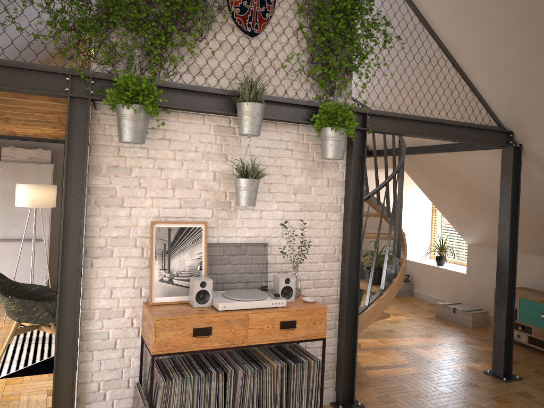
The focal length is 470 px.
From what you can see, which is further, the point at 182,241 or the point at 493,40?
the point at 493,40

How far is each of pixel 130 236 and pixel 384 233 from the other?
10.7 ft

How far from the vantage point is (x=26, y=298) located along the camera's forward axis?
5.09 m

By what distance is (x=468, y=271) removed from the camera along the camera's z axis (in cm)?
733

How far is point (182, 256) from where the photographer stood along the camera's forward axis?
341 centimetres

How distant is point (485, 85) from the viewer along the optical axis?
4.50m

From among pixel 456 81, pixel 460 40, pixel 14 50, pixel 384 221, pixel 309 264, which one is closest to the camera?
pixel 309 264

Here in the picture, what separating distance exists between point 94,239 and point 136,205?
36 cm

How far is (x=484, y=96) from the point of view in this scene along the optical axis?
15.2ft

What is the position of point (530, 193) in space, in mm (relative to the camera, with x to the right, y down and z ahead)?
(2933, 103, 5331)

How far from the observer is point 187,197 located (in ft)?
11.5

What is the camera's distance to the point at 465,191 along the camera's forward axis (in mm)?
6206

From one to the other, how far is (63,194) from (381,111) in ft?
8.72

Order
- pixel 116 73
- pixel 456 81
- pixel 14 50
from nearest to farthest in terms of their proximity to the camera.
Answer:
pixel 116 73 → pixel 456 81 → pixel 14 50

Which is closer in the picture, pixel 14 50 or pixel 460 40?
pixel 460 40

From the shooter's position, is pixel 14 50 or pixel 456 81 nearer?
pixel 456 81

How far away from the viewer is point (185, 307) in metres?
3.23

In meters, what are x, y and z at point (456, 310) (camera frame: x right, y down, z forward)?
(2.66, 1.83, 6.79)

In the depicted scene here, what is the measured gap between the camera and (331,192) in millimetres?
4002

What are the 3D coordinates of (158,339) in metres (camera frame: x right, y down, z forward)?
(-0.71, 0.98, 2.97)

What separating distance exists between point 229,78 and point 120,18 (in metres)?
0.88

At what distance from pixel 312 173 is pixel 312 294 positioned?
3.31ft

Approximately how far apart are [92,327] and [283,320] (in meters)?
1.32
